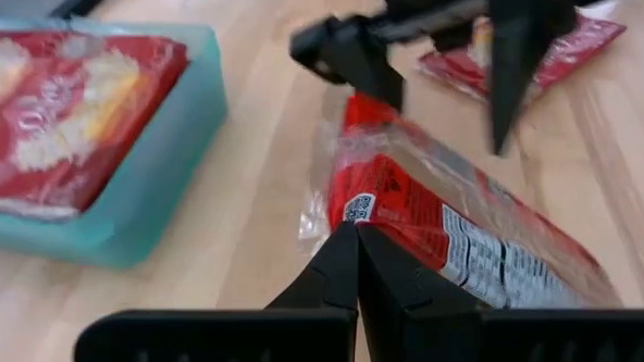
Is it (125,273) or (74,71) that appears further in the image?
(74,71)

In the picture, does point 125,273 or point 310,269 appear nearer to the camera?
point 310,269

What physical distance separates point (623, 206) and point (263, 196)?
238mm

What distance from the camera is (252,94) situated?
1.061ft

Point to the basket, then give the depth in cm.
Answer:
(158, 200), 22.7 cm

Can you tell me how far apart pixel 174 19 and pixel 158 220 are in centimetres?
30.0

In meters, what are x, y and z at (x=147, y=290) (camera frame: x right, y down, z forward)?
(-0.107, 0.067, 0.215)

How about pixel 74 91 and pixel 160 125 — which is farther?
pixel 74 91

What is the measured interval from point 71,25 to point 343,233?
1.103 feet

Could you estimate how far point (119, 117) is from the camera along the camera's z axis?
0.23m

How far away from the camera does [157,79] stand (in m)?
0.25

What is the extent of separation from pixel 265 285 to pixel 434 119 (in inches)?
7.23

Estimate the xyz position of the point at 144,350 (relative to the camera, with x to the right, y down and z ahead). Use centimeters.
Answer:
(-1.8, 1.7, 3.5)

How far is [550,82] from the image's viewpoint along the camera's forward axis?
0.931 feet

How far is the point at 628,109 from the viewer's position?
0.28 metres

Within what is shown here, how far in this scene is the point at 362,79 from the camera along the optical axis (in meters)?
0.21

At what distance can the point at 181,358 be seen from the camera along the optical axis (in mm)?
35

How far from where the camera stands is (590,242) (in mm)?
211
